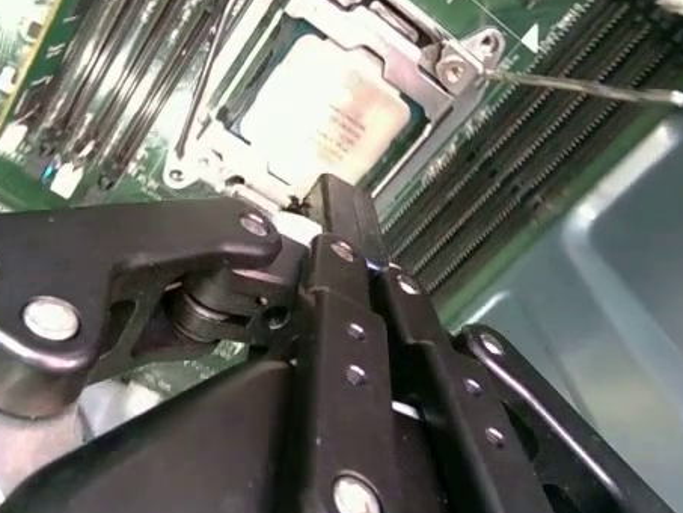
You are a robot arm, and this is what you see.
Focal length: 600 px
> So which is further, pixel (116, 480) or the cpu at (321, 107)?
It would be the cpu at (321, 107).
> pixel (119, 32) vs pixel (371, 346), which is further away
Pixel (119, 32) is more distant.
> Give the 3D distance separating the cpu at (321, 107) and pixel (633, 249).
Just about 105 mm.
> what's the real distance pixel (119, 32) to pixel (561, 193)
About 155 mm, straight-line.
> From where this photo was taken, how far away is pixel (525, 43)?
187 mm from the camera.
> how far away is pixel (633, 249) from the camera in this shot
Depth: 190 mm.
> For my depth test, please say which of pixel (561, 193) and pixel (638, 304) is the farther object.
Pixel (561, 193) sits farther back.
